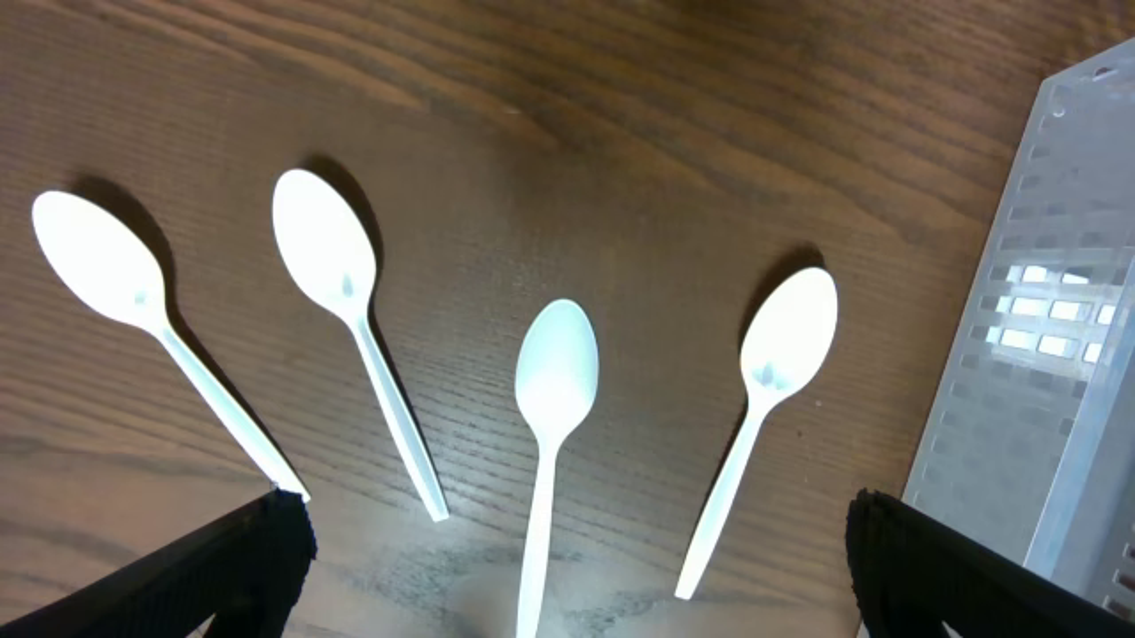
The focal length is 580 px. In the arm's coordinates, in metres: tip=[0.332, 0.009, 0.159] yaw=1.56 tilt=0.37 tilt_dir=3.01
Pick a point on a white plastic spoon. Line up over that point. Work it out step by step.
White plastic spoon: at (557, 364)
Where the gripper would land: (552, 363)
Offset right in the image ≈ 0.003 m
Offset up in the image ≈ 0.000 m
Image right, in the arm's axes = (cos(yaw), sin(yaw)) = (cos(1.56), sin(1.56)) = (0.011, 1.000)
Image up, in the arm's axes = (-sin(yaw), cos(yaw)) = (-1.000, 0.011)
Move = offset right × image right + offset up × image up = 0.003 × (0.011, 1.000) + 0.000 × (-1.000, 0.011) = (0.000, 0.003) m
Goal = tip + move = (0.332, 0.009) + (0.000, 0.003) = (0.332, 0.012) m
Distance to move = √(0.000² + 0.003²) = 0.003 m
Lined up before moving (within 0.02 m)? 0.003 < 0.02, so yes
